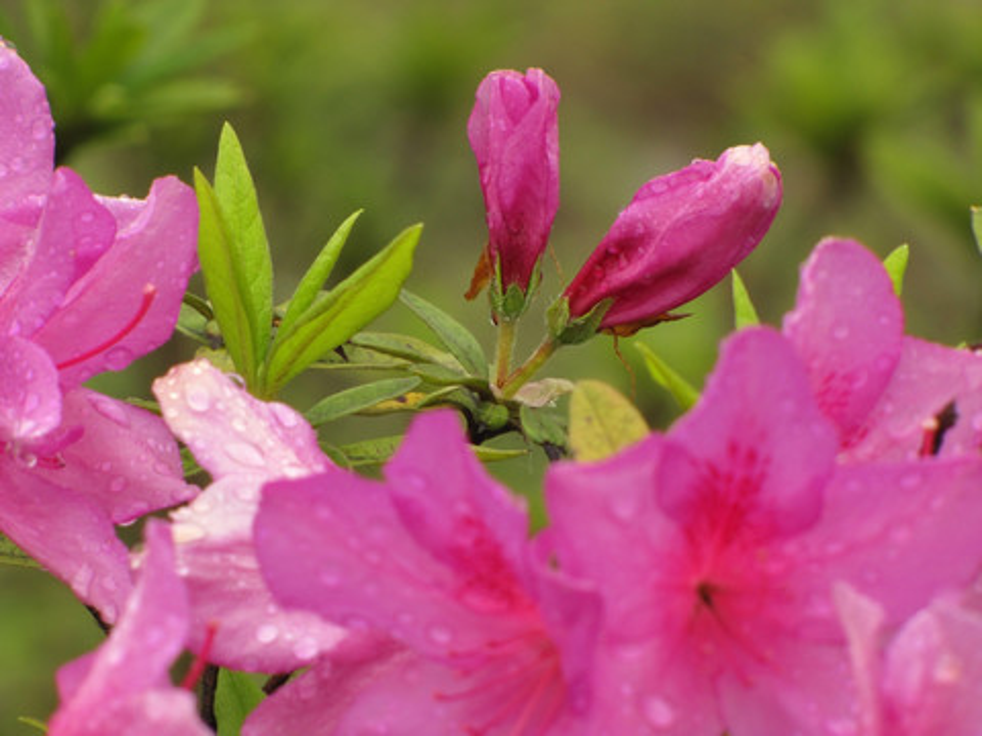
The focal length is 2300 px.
Measure longest side of the narrow pointed leaf at (246,238). Roughly is fine. Answer in a sentence. Along its longest axis, the narrow pointed leaf at (246,238) measures 35 mm.
Which is at less depth: the narrow pointed leaf at (246,238) or the pink azalea flower at (232,512)? Answer in a sentence. Of the narrow pointed leaf at (246,238) and the pink azalea flower at (232,512), nearest the camera position is the pink azalea flower.
Quick one: the pink flower petal at (363,565) or the wet petal at (127,287), which is farther out from the camera? Answer in a sentence. Depth comparison of the wet petal at (127,287) and the pink flower petal at (363,565): the farther is the wet petal.
